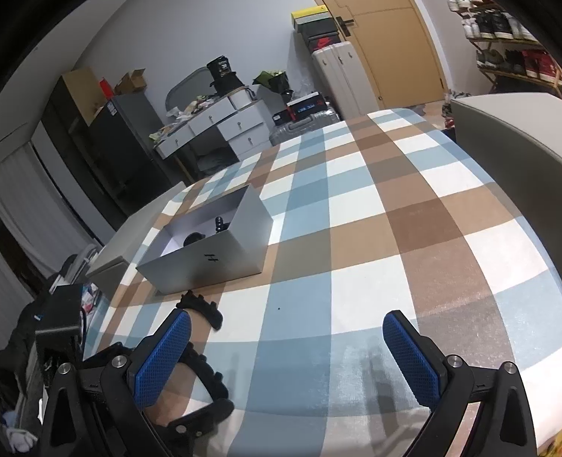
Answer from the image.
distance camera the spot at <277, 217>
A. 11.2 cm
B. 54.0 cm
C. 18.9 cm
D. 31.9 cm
D
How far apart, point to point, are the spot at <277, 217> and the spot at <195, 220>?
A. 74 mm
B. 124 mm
B
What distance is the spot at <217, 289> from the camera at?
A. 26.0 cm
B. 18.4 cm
A
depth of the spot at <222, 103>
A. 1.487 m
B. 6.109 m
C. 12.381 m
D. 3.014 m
A
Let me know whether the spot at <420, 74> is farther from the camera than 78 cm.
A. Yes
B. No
A
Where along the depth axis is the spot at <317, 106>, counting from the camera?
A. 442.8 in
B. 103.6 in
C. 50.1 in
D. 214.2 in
C
